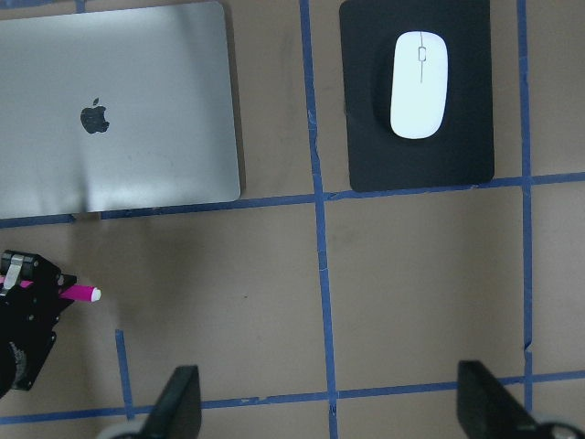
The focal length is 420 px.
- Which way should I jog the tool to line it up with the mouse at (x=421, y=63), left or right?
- right
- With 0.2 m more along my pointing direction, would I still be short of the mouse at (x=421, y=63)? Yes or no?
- yes
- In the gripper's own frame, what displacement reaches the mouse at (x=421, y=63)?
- right by 0.118 m; up by 0.191 m; forward by 0.304 m
